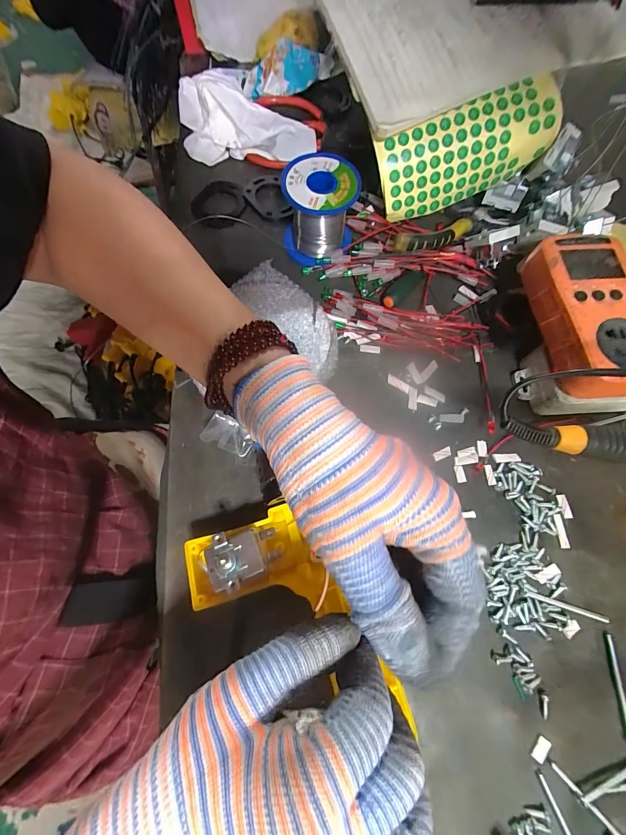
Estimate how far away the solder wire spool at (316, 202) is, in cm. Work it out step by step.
Edge pixels: (320, 151), (320, 262)
Actual span ≈ 10.1 cm
Span in pixels = 262 − 151 = 111 px
Focal length ≈ 340 px
Distance from the camera = focal length × actual span ÷ span in pixels = 340 × 10.1 ÷ 111 = 30.9 cm
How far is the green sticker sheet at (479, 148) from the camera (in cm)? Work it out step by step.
Edge pixels: (380, 187), (563, 111)
Actual span ≈ 18.1 cm
Span in pixels = √((563 − 380)² + (187 − 111)²) = 198 px
Distance from the camera = focal length × actual span ÷ span in pixels = 340 × 18.1 ÷ 198 = 31.1 cm
